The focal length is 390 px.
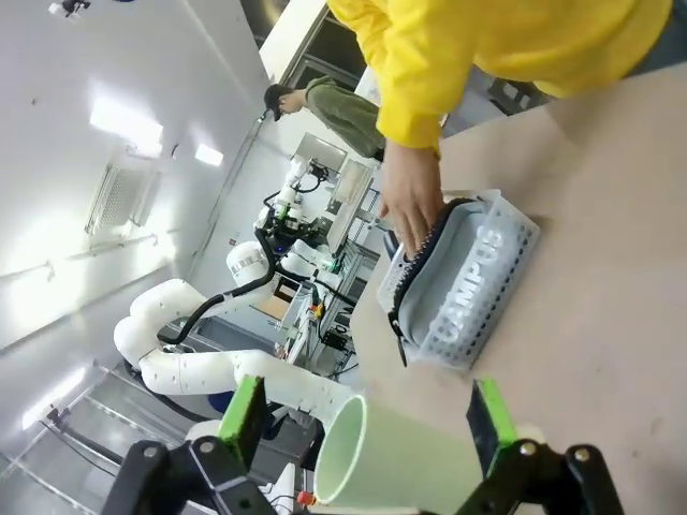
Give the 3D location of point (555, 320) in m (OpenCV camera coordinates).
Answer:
(0.200, 0.053, 0.330)

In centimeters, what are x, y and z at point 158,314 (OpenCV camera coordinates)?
(-49.0, 13.2, 94.2)

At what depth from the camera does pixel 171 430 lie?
10.906 ft

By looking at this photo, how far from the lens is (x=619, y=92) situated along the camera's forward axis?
33.5 centimetres

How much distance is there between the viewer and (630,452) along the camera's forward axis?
0.611 ft

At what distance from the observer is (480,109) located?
2981 millimetres

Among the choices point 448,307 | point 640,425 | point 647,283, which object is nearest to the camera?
point 640,425

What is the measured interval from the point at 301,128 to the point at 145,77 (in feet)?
10.091

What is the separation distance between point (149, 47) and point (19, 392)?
2652mm

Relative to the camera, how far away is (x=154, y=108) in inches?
101.40

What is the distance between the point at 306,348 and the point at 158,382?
5.378ft

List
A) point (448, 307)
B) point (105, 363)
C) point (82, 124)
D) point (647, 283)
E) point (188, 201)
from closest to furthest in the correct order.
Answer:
point (647, 283) → point (448, 307) → point (82, 124) → point (105, 363) → point (188, 201)

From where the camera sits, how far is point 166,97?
265.9 cm

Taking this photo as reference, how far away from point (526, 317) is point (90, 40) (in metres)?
2.344

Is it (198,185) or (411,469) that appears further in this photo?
(198,185)

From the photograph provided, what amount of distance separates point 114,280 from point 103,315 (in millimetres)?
367

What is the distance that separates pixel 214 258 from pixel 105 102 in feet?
11.502

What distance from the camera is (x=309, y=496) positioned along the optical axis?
0.921 metres

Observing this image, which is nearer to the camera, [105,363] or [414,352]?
[414,352]

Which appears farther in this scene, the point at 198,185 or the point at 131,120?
the point at 198,185

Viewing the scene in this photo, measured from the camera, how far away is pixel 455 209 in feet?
1.478

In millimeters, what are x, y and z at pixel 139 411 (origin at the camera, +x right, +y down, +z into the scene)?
(-2028, 1449, 3295)

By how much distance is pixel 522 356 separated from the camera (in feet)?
1.167
